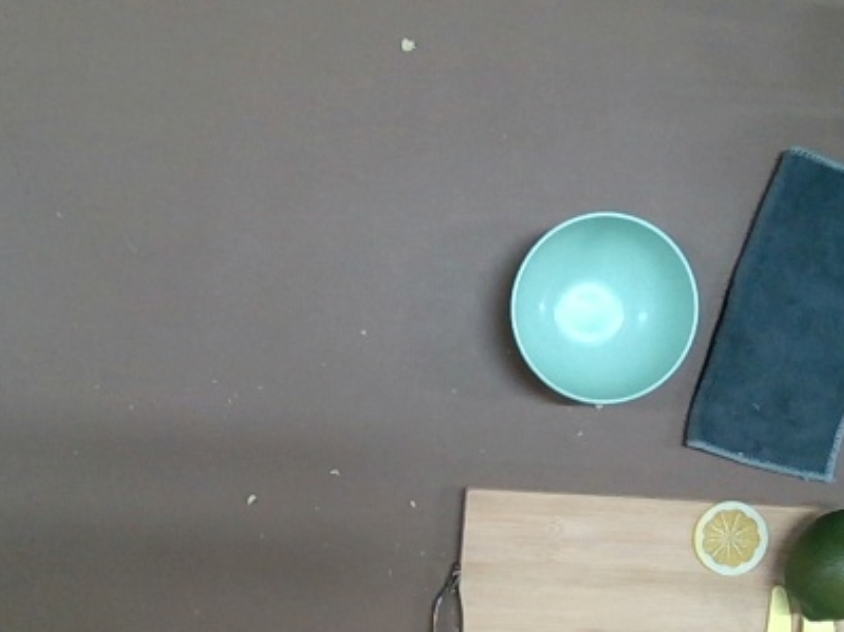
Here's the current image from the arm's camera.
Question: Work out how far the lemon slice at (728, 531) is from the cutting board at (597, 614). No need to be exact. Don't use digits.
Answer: five inches

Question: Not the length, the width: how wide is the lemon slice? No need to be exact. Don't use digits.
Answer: two inches

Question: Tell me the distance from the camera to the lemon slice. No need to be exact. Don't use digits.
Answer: twenty-five inches

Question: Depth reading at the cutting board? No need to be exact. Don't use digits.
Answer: twenty-five inches

